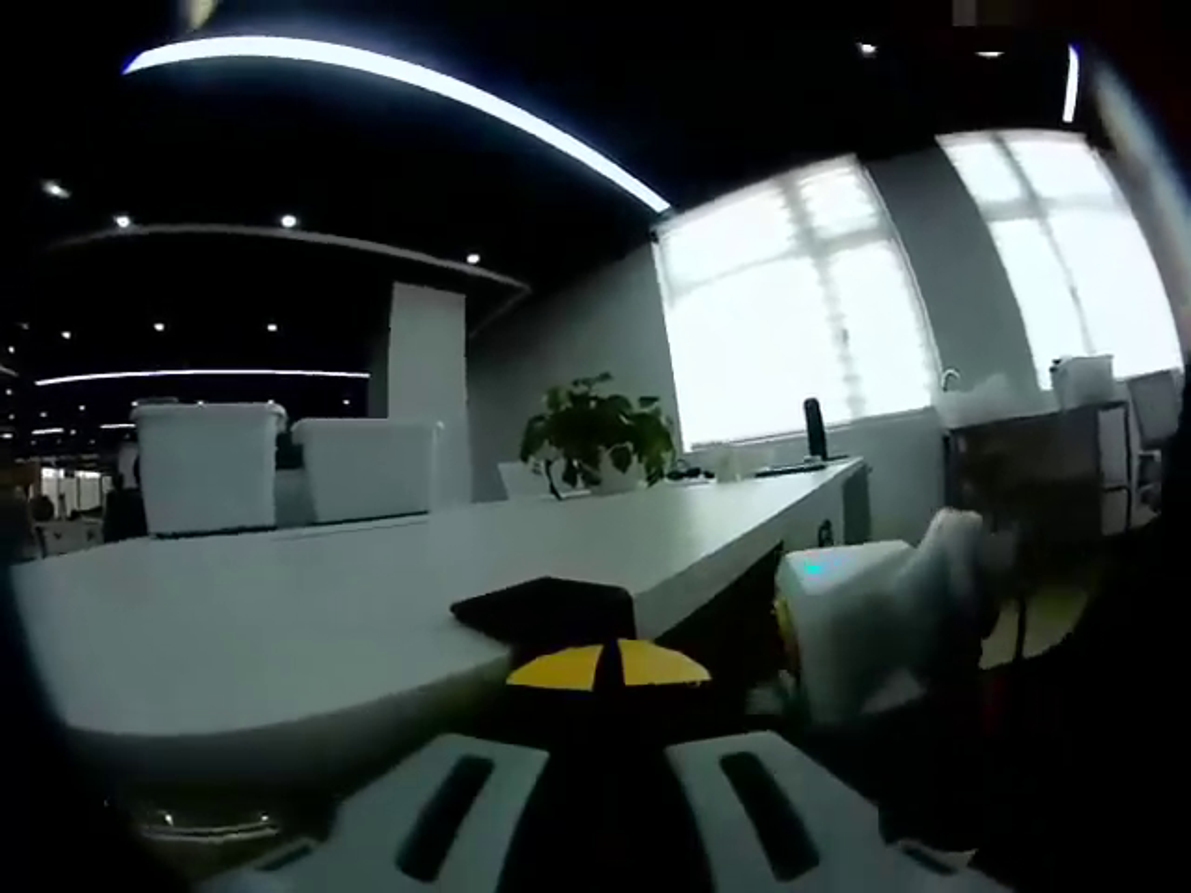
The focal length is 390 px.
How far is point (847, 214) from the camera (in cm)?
184.4
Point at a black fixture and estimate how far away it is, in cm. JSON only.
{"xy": [546, 603], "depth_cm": 13.0}
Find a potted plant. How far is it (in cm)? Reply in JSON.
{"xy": [596, 432], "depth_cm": 101.1}
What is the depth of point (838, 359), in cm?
201.2
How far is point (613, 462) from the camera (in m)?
0.97
